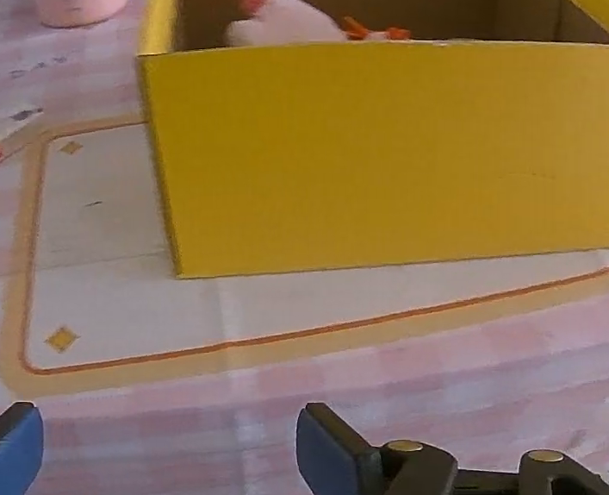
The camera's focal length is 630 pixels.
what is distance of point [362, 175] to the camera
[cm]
Looks like 26.6 cm.
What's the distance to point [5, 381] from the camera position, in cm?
Looks like 25.3 cm.
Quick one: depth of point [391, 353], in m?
The camera is 0.273 m from point [391, 353].
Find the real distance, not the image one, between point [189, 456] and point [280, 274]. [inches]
I'd say 3.7 in.
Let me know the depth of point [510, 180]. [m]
It's about 0.278 m away.
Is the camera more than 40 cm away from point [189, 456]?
No
